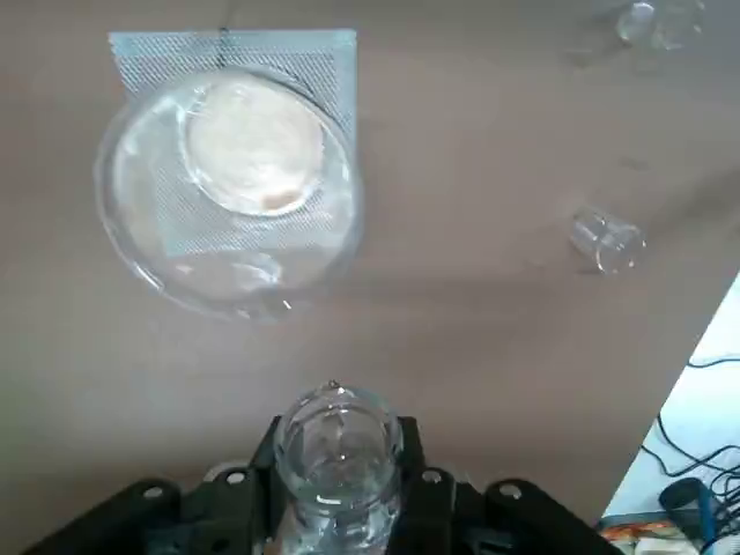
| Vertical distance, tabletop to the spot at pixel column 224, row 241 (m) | 0.132 |
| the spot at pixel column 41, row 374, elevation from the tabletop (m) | 0.000 |
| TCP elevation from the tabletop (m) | 0.296 |
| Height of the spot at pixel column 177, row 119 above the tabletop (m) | 0.135 |
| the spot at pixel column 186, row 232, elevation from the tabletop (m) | 0.132 |
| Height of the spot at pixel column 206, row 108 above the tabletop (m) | 0.135 |
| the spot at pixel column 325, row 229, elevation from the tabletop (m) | 0.131 |
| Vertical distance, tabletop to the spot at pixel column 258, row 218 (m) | 0.133 |
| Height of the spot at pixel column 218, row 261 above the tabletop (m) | 0.133 |
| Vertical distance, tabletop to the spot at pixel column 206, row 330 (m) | 0.000 |
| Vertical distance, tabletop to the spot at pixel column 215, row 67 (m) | 0.133 |
